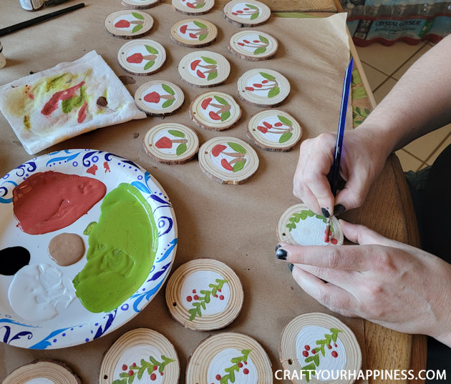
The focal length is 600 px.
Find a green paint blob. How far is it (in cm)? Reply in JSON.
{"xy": [117, 250], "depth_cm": 58.0}
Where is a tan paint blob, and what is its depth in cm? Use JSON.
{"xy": [66, 249], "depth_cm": 57.8}
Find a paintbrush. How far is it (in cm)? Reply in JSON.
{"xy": [338, 142], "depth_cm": 56.3}
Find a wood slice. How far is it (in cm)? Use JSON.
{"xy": [204, 294], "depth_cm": 55.4}
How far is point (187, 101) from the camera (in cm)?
71.1
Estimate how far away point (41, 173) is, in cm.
61.5
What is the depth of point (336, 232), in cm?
60.2
